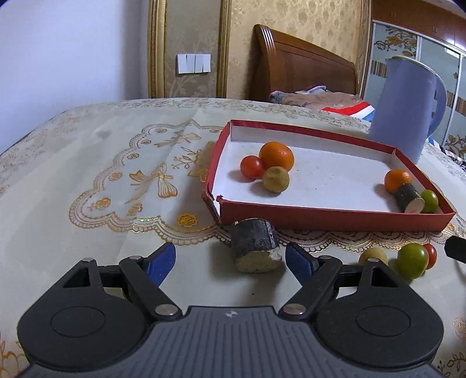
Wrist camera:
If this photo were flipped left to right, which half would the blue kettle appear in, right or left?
left
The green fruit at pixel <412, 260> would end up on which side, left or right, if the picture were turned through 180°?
left
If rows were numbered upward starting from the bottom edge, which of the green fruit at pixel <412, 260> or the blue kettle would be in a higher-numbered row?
the blue kettle
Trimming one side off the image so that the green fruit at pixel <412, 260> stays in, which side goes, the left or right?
left
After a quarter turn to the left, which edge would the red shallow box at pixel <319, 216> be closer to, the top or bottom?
top
